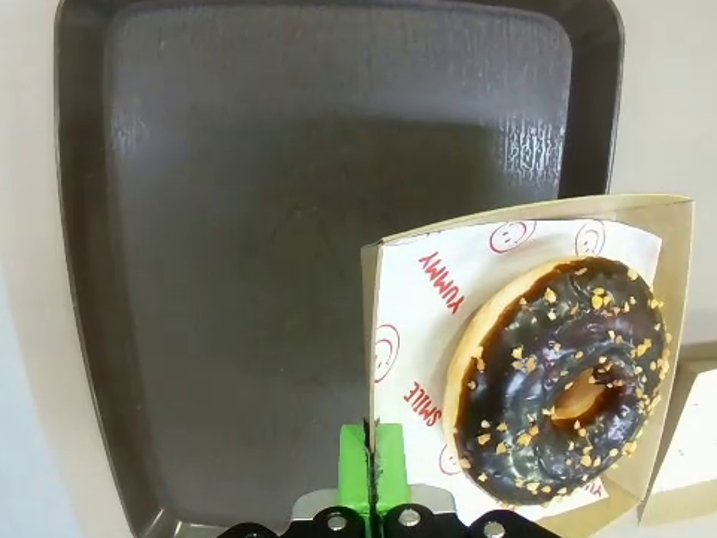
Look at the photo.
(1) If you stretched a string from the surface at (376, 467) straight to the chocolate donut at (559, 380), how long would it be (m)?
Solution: 0.063
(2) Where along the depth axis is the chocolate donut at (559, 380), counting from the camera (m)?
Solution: 0.148
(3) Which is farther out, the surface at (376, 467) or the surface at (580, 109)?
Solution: surface at (580, 109)
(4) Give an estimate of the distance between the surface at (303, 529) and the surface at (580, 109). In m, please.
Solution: 0.249
